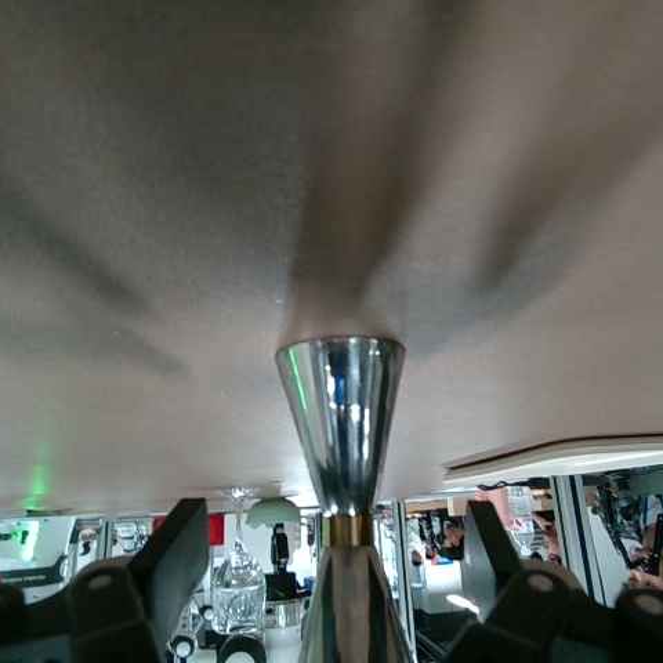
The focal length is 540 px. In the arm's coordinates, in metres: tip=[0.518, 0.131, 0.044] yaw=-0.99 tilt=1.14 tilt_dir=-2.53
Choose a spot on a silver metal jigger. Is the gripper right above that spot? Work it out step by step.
Silver metal jigger: at (339, 380)
Spot straight below the gripper: (324, 368)
Gap right in the image: about 0.006 m
Gap up in the image: about 0.028 m, ignoring height (the point only appears below the landing spot because of the viewpoint)
Image right, in the arm's axes = (cos(yaw), sin(yaw)) = (cos(-0.99), sin(-0.99)) = (0.549, -0.836)
Image up, in the arm's axes = (-sin(yaw), cos(yaw)) = (0.836, 0.549)
Move = gap right * image right + gap up * image up = 0.006 * (0.549, -0.836) + 0.028 * (0.836, 0.549) = (0.027, 0.010) m
Target = tip + move = (0.518, 0.131) + (0.027, 0.010) = (0.545, 0.141) m
Distance to move = sqrt(0.027^2 + 0.010^2) = 0.029 m
Lined up (within 0.02 m)? 0.029 >= 0.02, so no
